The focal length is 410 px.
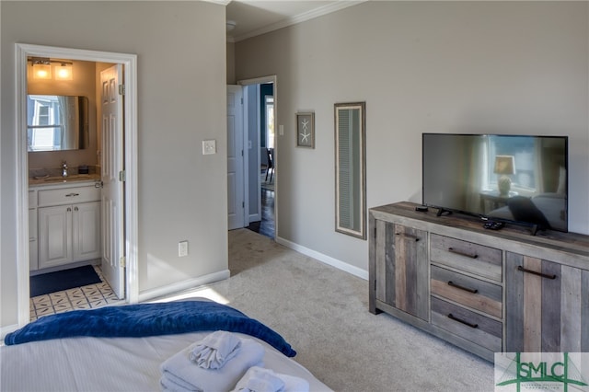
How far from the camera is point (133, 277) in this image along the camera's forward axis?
3490 millimetres

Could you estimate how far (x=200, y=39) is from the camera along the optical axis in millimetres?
3693

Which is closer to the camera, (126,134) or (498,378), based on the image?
(498,378)

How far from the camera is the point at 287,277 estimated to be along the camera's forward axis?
411 centimetres

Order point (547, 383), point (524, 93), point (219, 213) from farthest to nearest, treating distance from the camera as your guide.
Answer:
1. point (219, 213)
2. point (524, 93)
3. point (547, 383)

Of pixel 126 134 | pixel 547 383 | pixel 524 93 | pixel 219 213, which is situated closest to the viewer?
pixel 547 383

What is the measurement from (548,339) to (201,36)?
11.3 ft

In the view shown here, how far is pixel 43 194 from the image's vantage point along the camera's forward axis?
12.9 feet

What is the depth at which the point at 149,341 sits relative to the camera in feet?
5.41

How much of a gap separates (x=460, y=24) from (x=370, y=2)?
1000 millimetres

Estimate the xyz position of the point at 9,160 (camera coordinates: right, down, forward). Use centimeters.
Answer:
(-195, -24, 284)

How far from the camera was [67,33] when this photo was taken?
9.90 feet

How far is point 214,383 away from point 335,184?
324 centimetres

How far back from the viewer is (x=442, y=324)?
2.76 metres

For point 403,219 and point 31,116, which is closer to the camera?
point 403,219

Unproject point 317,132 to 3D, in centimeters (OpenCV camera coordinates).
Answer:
(25, -69, 454)

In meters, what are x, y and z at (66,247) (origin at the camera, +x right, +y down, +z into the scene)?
(-2.28, 0.52, 4.14)

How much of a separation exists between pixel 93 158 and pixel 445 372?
161 inches

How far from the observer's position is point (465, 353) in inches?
106

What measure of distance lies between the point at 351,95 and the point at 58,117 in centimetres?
303

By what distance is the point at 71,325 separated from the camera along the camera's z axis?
171 centimetres

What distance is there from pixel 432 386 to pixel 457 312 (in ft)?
1.75

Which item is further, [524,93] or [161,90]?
[161,90]
